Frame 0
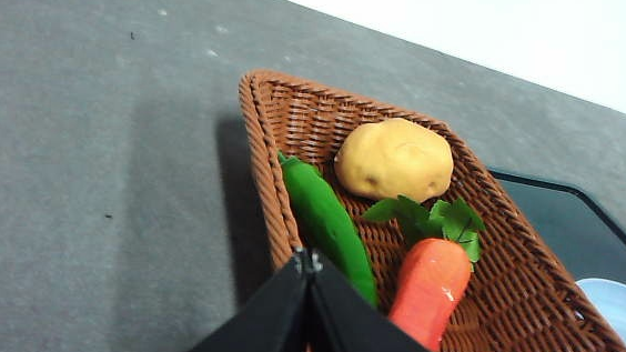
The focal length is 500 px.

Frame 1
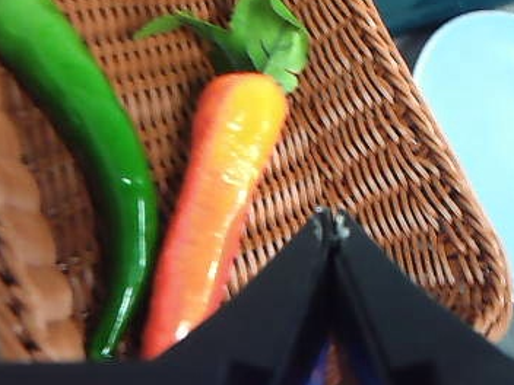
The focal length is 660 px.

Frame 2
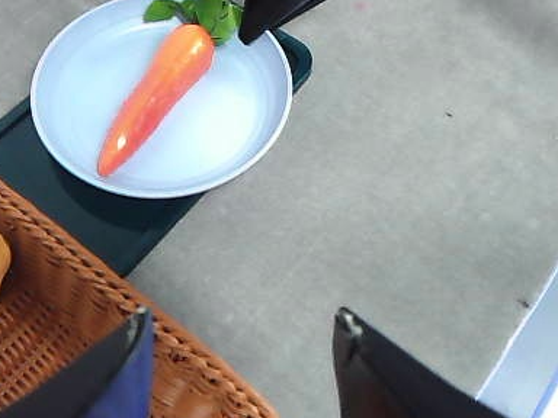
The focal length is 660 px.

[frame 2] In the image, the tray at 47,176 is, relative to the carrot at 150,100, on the left.
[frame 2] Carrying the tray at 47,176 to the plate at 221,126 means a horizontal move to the right in the frame.
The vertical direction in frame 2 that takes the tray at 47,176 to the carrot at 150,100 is up.
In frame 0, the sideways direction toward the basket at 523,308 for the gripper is right.
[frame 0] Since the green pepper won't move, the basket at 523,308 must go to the left in the image to meet it.
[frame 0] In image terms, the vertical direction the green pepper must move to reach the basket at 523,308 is down.
